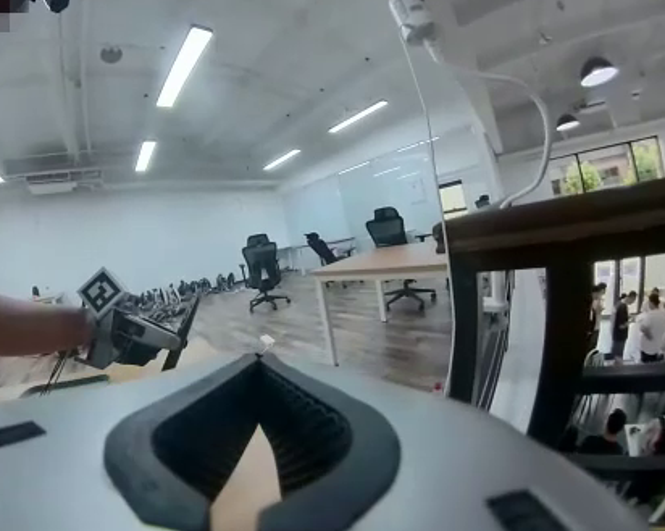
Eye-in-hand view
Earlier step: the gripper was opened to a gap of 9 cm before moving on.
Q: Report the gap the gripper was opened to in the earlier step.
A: The gripper was opened to a gap of 9 cm.
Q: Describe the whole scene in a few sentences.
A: A bright, white-walled room with a wood-look floor holds a light wooden table and several black office chairs, with long lights on the ceiling. A forearm reaches in from the left beside a device bearing a black and white square marker, and dark gripper fingers fill the bottom of the view. On the right, past a dark frame, there are people and windows with greenery outside.
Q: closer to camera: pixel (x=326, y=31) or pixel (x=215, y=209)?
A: Pixel (x=326, y=31) is the nearer one.
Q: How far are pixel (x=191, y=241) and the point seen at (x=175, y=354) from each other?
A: About 18.1 ft apart.
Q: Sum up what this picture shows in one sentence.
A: It is a wide-angle view from a gripper's camera of an office-like room, with someone's forearm and a marked device at the left and people visible at the right.
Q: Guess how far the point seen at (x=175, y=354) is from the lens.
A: Roughly 1.1 ft.
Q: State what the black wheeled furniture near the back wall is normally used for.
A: Sitting on, usually at a desk.
